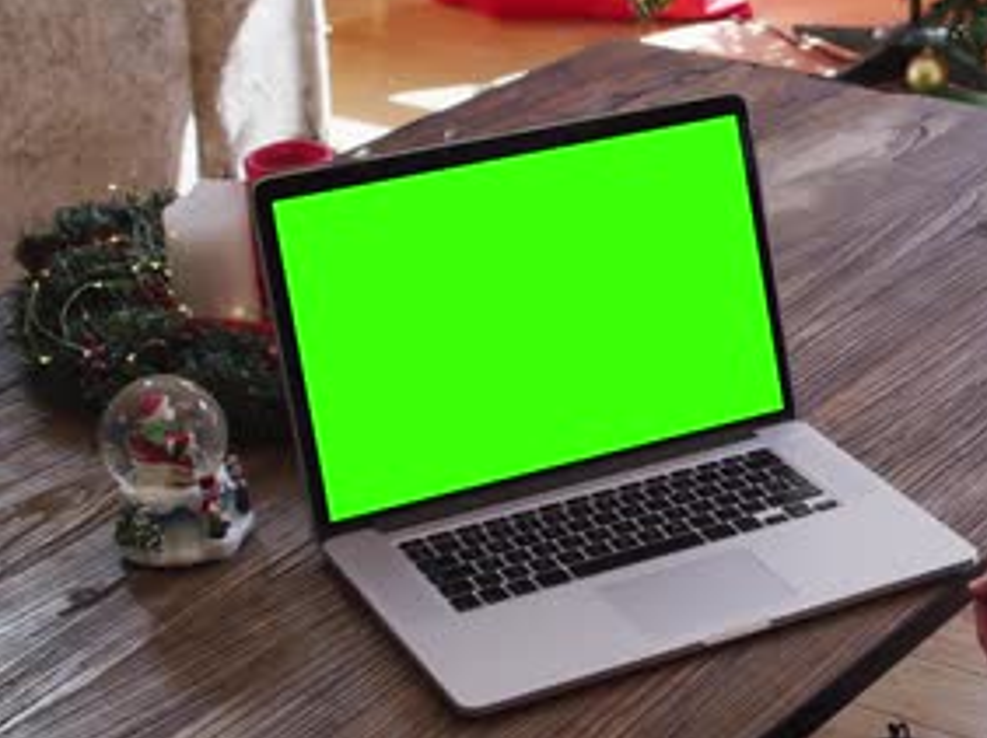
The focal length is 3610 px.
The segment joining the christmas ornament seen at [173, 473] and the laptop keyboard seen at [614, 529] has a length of 0.3 m.
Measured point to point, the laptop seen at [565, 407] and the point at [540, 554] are 0.1 m apart.
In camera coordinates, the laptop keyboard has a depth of 2.2 m.
